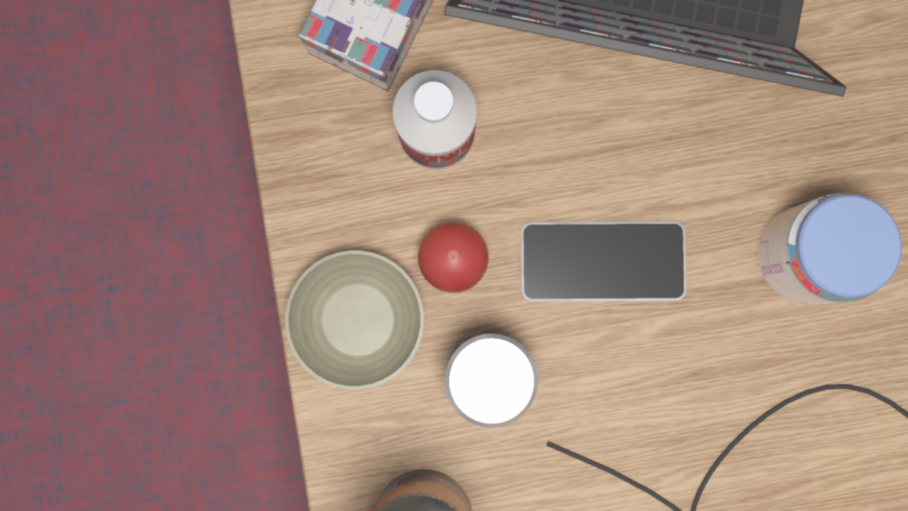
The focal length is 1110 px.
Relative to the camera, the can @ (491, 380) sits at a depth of 0.871 metres.
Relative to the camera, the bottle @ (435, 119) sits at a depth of 0.856 metres.
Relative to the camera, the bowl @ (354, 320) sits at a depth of 0.980 metres.
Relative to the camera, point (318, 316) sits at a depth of 0.978 metres.
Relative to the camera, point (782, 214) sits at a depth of 0.964 metres.
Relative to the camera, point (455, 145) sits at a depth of 0.896 metres.
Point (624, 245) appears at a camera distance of 0.980 metres.
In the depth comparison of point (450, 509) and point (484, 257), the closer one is point (450, 509).
